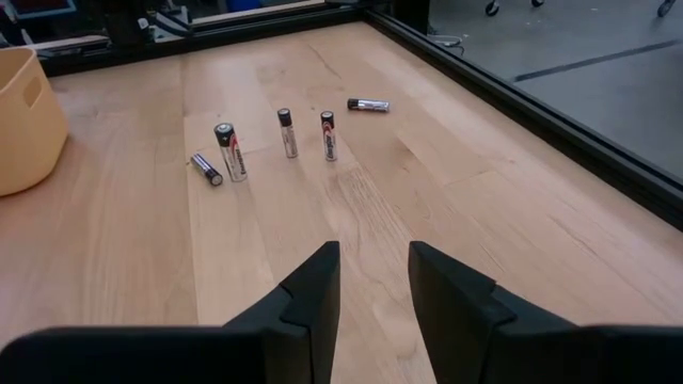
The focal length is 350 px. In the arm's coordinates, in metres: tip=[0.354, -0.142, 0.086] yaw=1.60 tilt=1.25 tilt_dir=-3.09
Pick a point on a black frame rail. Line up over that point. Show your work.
Black frame rail: at (644, 181)
Where the gripper would land: (378, 374)
Gap right in the image ≈ 0.191 m
Gap up in the image ≈ 0.113 m
Image right, in the arm's axes = (cos(yaw), sin(yaw)) = (cos(1.60), sin(1.60)) = (-0.029, 1.000)
Image up, in the arm's axes = (-sin(yaw), cos(yaw)) = (-1.000, -0.029)
Move = gap right × image right + gap up × image up = 0.191 × (-0.029, 1.000) + 0.113 × (-1.000, -0.029) = (-0.119, 0.188) m
New position = tip + move = (0.354, -0.142) + (-0.119, 0.188) = (0.235, 0.046) m
Length of the move = √((-0.119)² + 0.188²) = 0.222 m
Lined up to begin with (within 0.02 m)? 0.222 ≥ 0.02, so no
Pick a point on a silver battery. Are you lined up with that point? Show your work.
Silver battery: at (359, 105)
Where the gripper would land: (378, 374)
Gap right in the image ≈ 0.001 m
Gap up in the image ≈ 0.258 m
Image right, in the arm's axes = (cos(yaw), sin(yaw)) = (cos(1.60), sin(1.60)) = (-0.029, 1.000)
Image up, in the arm's axes = (-sin(yaw), cos(yaw)) = (-1.000, -0.029)
Move = gap right × image right + gap up × image up = 0.001 × (-0.029, 1.000) + 0.258 × (-1.000, -0.029) = (-0.258, -0.006) m
New position = tip + move = (0.354, -0.142) + (-0.258, -0.006) = (0.096, -0.148) m
Length of the move = √((-0.258)² + (-0.006)²) = 0.258 m
Lined up (within 0.02 m)? 0.258 ≥ 0.02, so no
